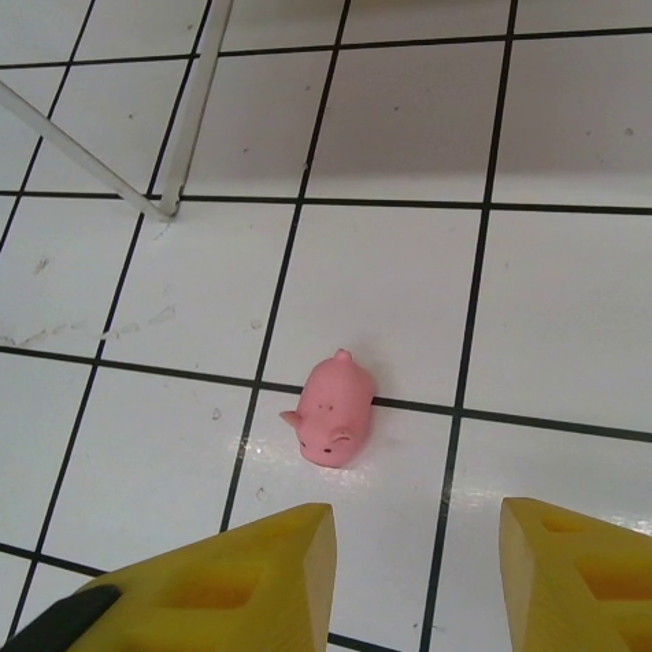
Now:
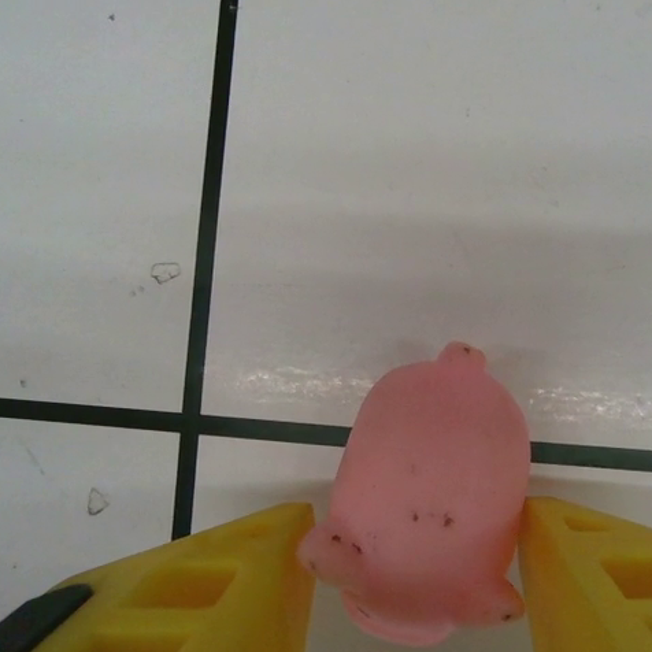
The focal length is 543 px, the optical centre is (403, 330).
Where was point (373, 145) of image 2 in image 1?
[340, 278]
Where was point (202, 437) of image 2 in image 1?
[260, 390]
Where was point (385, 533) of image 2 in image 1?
[311, 410]
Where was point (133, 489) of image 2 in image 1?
[231, 410]
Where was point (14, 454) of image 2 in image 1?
[189, 393]
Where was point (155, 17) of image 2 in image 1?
[266, 225]
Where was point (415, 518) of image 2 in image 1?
[320, 406]
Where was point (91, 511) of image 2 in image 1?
[213, 418]
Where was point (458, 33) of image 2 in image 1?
[378, 235]
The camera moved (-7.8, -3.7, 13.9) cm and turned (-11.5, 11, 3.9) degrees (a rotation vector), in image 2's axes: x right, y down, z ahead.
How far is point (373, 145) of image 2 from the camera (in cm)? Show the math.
Same point in image 1: (340, 278)
Lens distortion: small
With the camera's turn undone = (340, 278) rotated by (11.5, -11, -3.9) degrees = (218, 168)
Shift in x = 218 - 373 = -155 px
Pixels from centre = 218 - 403 = -185 px
Depth = (focal length × move right - pixels from centre × move ahead) / shift = (543 × (-7.8) - (-185) × 13.9) / (-155) = (-4235.4 - (-2571.5)) / (-155) = -1663.9 / (-155) = 10.7 cm
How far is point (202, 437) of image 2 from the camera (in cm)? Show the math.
Same point in image 1: (260, 390)
Lens distortion: small
With the camera's turn undone = (260, 390) rotated by (11.5, -11, -3.9) degrees = (143, 295)
Shift in y = 295 - 437 = -142 px
Pixels from centre = 295 - 330 = -35 px
Depth = (focal length × move down - pixels from centre × move ahead) / shift = (543 × (-3.7) - (-35) × 13.9) / (-142) = (-2009.1 - (-486.5)) / (-142) = -1522.6 / (-142) = 10.7 cm
